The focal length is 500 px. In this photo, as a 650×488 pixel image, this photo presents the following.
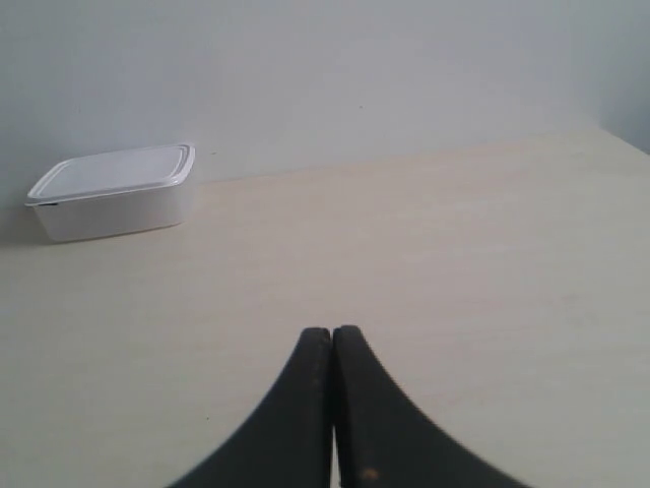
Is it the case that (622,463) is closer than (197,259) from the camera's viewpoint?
Yes

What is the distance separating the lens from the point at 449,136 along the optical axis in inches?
27.85

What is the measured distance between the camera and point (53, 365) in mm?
418

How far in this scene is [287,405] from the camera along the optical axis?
0.271 ft

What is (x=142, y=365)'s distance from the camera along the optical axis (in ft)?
1.330

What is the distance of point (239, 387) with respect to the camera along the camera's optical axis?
371mm

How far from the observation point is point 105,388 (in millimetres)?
388

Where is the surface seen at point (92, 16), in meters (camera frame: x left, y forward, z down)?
(0.273, 0.599, -0.247)

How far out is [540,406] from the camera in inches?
12.80

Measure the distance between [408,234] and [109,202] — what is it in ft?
1.134

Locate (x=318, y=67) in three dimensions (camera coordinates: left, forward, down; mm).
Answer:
(6, 644, -202)

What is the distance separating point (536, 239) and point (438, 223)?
0.100 m

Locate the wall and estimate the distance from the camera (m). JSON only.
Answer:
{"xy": [356, 72], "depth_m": 0.649}

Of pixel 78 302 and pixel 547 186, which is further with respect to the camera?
pixel 547 186

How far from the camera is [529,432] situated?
30.9cm

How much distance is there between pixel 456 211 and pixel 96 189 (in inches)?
16.21

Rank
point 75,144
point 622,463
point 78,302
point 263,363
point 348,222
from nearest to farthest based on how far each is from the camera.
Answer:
point 622,463 → point 263,363 → point 78,302 → point 348,222 → point 75,144

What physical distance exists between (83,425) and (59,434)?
16 millimetres

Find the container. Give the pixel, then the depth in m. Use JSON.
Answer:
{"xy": [114, 192], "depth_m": 0.580}
